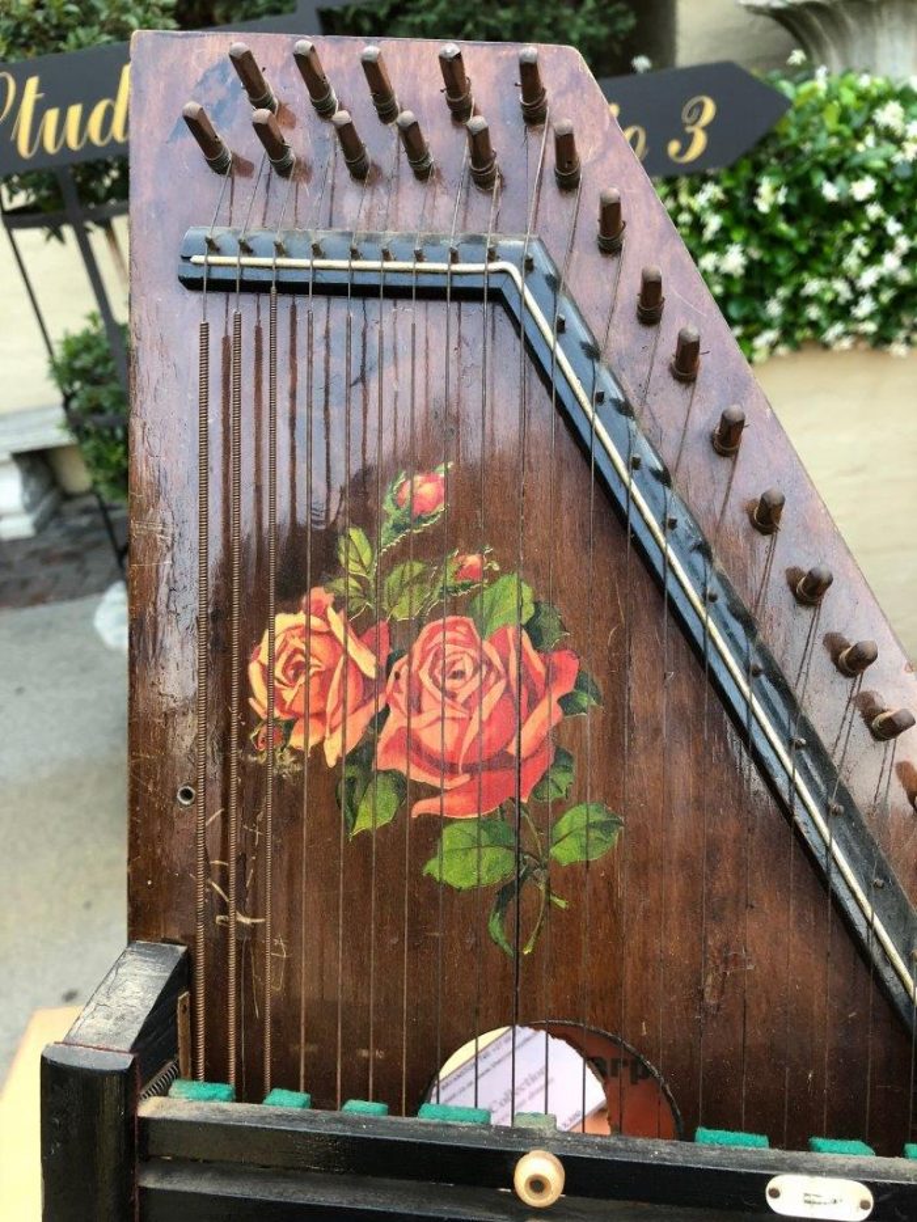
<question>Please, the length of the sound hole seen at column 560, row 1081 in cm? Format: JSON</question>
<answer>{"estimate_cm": 6.8}</answer>
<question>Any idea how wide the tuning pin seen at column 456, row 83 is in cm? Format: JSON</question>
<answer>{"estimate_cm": 0.7}</answer>
